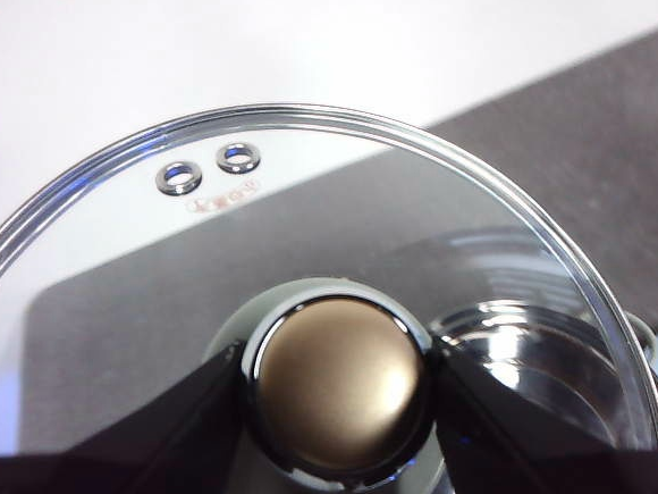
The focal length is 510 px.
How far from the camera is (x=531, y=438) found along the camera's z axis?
8.2cm

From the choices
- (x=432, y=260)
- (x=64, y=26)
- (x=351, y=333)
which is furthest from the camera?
(x=64, y=26)

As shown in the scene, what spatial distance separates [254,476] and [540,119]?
2.686 ft

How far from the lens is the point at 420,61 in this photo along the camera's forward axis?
0.793 metres

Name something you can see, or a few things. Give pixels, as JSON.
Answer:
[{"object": "lid", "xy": [308, 273]}]

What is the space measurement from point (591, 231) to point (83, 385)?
2.220 feet

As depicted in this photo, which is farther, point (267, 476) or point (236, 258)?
point (236, 258)

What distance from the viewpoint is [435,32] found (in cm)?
79.0

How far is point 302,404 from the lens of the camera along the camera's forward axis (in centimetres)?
11.0

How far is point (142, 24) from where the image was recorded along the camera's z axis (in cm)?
69.3

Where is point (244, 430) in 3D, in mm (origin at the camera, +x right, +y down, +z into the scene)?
(-20, 43, 122)

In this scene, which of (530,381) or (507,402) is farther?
(530,381)

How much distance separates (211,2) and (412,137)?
61.6cm

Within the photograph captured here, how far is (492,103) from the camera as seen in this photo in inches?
33.85

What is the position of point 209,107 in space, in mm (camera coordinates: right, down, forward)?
(-166, -194, 721)

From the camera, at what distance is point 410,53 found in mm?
785

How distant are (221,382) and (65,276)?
751 mm

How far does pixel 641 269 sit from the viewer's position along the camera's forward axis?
0.626 meters
